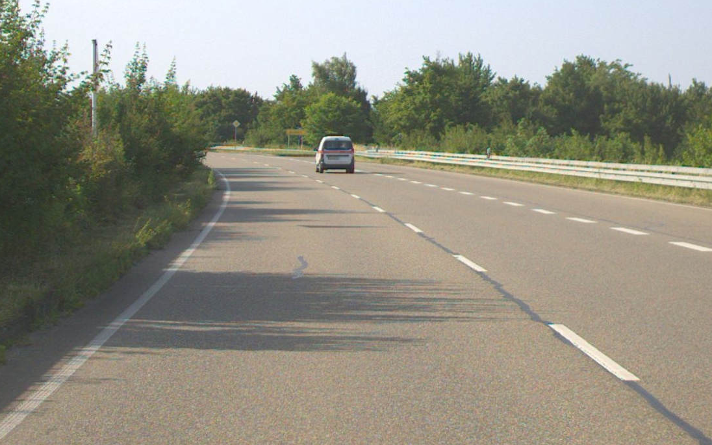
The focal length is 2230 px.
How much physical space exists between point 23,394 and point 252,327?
16.2ft

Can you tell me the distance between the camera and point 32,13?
2446cm

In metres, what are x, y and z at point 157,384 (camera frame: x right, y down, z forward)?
(-1.25, 1.01, 14.00)

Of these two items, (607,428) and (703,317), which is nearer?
(607,428)

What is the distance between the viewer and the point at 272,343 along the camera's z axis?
16690 mm

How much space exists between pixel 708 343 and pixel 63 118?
7.61 metres

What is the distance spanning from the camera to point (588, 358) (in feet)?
51.1

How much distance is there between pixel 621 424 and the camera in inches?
473

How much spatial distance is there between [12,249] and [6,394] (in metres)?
7.82

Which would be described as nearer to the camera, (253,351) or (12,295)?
(253,351)

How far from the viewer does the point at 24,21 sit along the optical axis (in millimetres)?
24432

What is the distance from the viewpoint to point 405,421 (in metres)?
12.1

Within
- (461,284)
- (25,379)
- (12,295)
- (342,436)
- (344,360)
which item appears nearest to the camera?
(342,436)

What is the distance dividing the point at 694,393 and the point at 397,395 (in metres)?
1.81

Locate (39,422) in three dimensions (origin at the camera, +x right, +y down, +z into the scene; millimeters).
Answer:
(-1727, 1083, 12179)

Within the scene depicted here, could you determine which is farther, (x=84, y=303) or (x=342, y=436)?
(x=84, y=303)

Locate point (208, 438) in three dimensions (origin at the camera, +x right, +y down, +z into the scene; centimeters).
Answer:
(-76, 110, 1151)

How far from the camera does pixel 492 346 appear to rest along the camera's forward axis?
16434 millimetres

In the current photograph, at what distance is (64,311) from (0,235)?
1982 millimetres

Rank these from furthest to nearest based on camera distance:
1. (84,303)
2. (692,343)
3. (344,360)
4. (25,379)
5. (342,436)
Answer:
(84,303) → (692,343) → (344,360) → (25,379) → (342,436)

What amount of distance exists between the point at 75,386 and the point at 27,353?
2.02m

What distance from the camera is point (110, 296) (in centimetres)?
2180

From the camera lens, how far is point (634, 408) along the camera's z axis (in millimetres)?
12669
